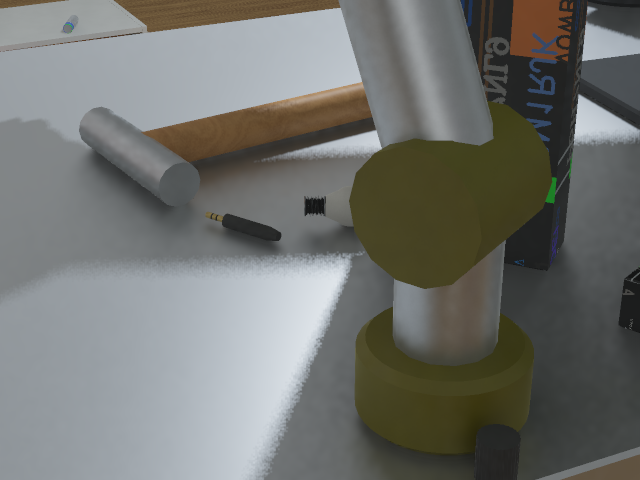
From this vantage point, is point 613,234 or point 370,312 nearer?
point 370,312

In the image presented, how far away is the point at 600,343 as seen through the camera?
55.1 cm

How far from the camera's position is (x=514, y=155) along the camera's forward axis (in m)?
0.447

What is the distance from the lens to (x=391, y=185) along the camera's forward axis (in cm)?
43.7

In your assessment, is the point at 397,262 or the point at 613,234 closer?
the point at 397,262

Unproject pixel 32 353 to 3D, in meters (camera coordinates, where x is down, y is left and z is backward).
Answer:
(0.052, 0.131, -0.544)

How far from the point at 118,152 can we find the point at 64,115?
0.124m

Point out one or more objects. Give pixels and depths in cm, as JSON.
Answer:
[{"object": "plug", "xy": [246, 226], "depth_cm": 64.9}, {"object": "cap", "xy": [497, 453], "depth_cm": 44.9}]

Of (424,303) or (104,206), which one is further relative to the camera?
(104,206)

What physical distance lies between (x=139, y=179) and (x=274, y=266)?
12.1 centimetres

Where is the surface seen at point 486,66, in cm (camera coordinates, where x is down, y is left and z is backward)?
(-8.5, -8.1, -58.1)

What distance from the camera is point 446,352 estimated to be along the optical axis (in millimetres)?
467

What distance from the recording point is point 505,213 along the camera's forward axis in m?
0.437

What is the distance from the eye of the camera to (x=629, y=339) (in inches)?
21.83

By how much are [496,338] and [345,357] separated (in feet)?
0.278

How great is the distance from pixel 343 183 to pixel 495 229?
0.289 meters

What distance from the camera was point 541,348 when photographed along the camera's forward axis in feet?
1.796

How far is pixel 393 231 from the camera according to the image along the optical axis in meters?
0.444
